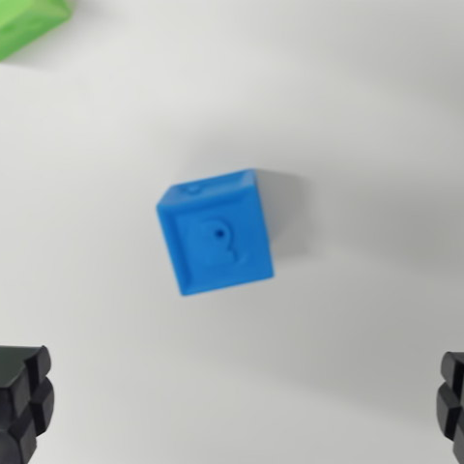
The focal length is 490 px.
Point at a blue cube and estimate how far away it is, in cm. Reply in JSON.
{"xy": [213, 222], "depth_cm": 26.1}
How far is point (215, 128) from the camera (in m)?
0.295
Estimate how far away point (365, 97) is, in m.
0.290
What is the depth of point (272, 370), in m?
0.343
